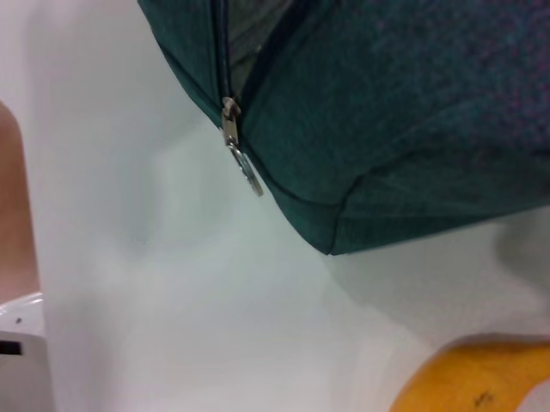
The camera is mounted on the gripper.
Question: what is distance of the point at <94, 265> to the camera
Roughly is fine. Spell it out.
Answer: Twenty-eight centimetres.

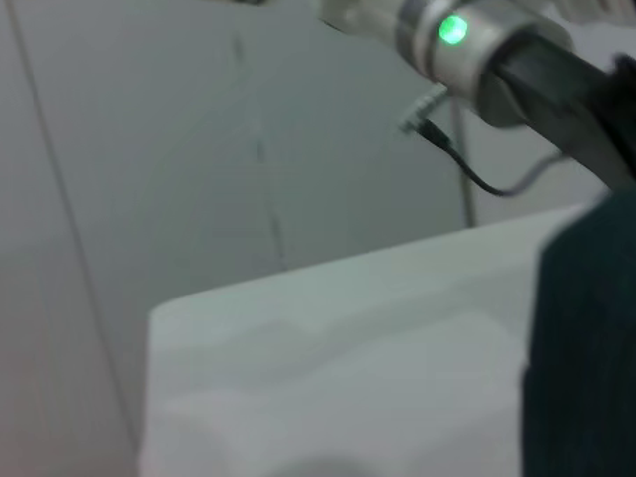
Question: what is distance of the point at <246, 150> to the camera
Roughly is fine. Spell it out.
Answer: One hundred fifty-seven centimetres.

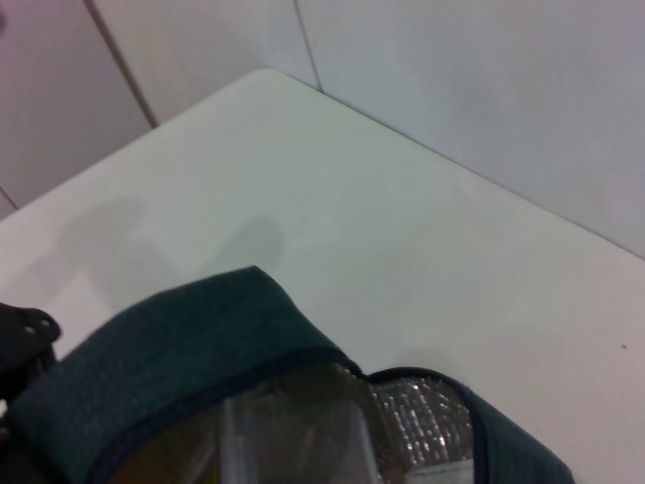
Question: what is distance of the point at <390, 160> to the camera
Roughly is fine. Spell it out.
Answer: Sixty centimetres.

